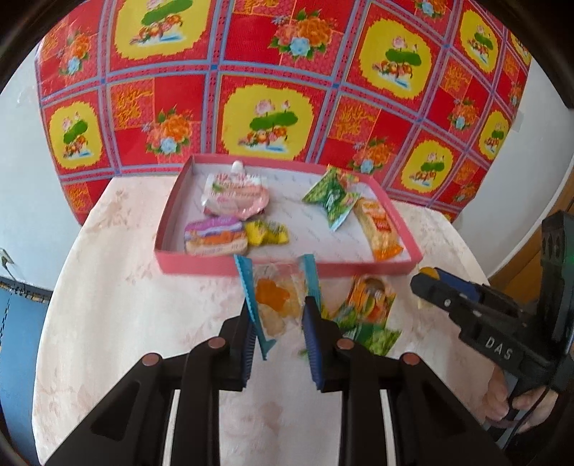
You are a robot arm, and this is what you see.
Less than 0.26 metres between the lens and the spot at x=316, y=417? yes
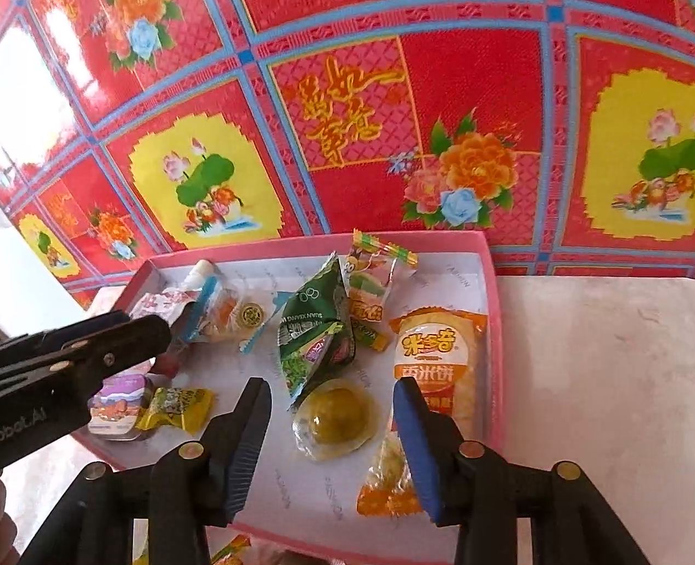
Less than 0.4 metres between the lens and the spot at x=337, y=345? yes
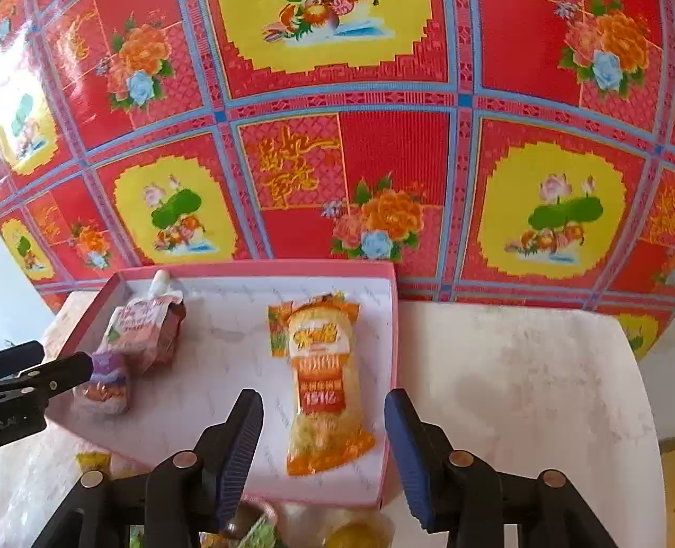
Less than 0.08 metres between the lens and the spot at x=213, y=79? no
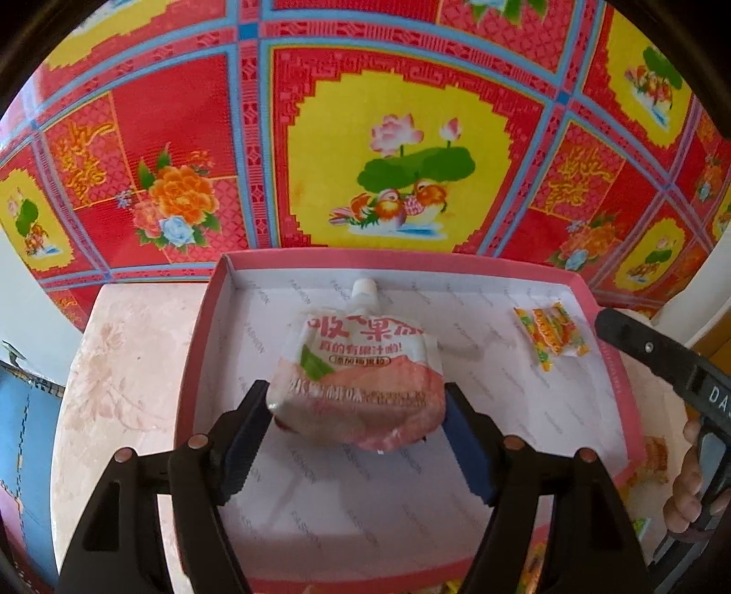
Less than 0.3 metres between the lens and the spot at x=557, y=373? yes
